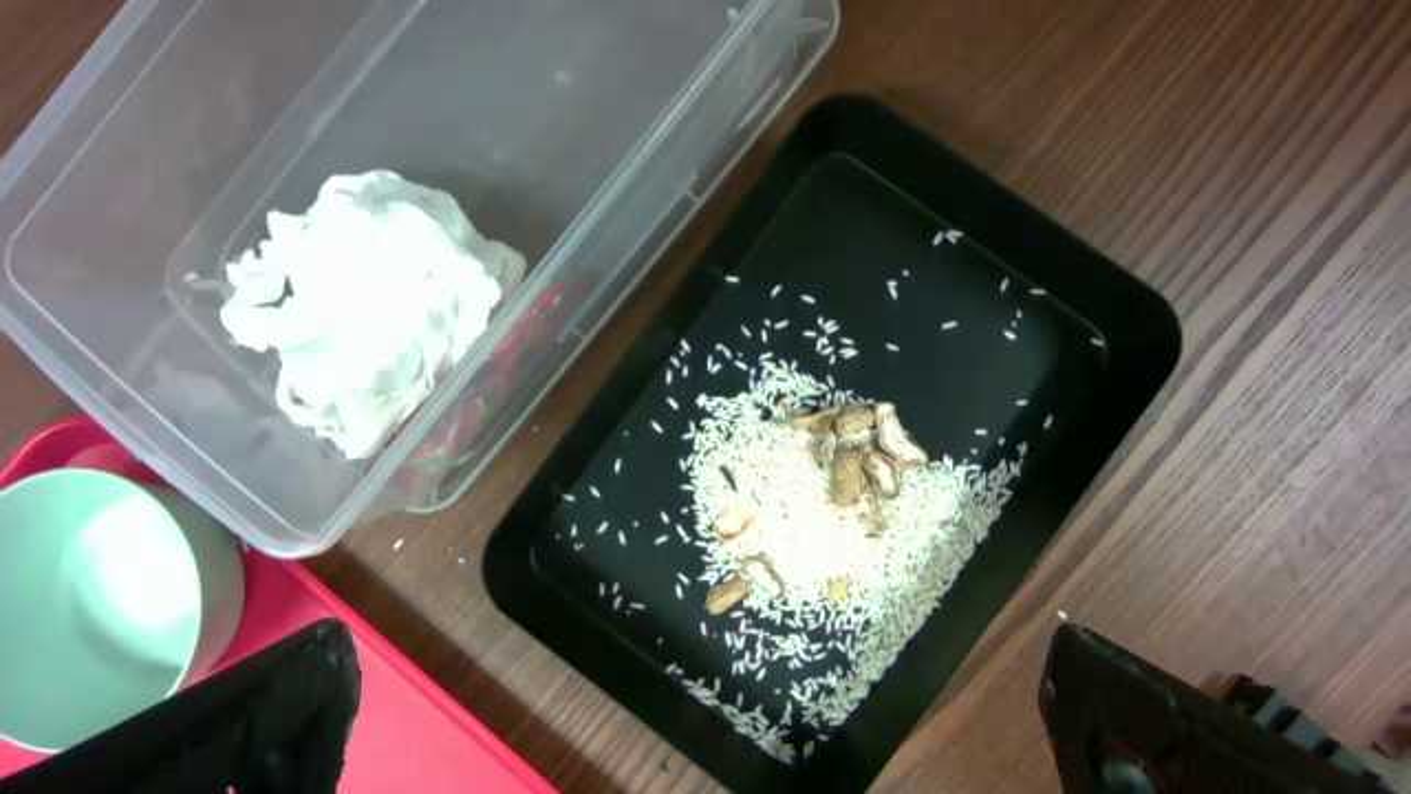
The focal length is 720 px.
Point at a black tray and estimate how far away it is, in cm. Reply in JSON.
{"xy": [865, 188], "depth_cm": 33.7}
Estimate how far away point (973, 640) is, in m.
0.301
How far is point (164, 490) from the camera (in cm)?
31.4
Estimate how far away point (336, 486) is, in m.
0.320
